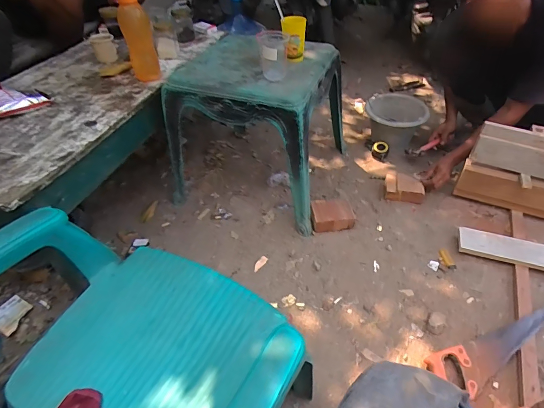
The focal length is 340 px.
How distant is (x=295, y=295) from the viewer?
0.956m

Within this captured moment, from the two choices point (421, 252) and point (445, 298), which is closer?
point (445, 298)

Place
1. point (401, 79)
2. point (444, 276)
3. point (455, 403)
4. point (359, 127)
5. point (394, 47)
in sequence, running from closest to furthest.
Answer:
point (455, 403) < point (444, 276) < point (359, 127) < point (401, 79) < point (394, 47)

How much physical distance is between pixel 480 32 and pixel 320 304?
39.51 inches

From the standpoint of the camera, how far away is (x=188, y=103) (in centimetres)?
95.6

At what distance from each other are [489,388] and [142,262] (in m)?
0.825

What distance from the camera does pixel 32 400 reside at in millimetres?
584

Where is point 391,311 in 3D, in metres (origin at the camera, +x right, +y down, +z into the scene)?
(0.321, 0.289, 0.902)

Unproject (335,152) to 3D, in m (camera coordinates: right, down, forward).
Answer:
(0.254, -0.201, 1.336)

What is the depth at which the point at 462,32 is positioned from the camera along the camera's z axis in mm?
1169

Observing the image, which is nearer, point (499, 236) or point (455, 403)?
point (455, 403)

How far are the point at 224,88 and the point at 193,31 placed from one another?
488 mm

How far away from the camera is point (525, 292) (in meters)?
0.883

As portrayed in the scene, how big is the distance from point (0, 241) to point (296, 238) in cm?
72.1

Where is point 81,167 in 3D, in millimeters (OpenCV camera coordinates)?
(-434, -85, 818)

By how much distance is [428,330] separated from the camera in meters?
0.852

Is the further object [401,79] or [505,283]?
[401,79]

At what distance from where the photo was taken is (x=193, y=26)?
1.241 metres

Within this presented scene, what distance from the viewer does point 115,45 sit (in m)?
1.098

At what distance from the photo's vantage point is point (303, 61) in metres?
0.977

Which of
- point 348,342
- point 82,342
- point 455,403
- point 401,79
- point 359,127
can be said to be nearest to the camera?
point 455,403

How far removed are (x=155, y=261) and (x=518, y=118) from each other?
3.661 feet

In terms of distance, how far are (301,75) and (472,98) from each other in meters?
0.684
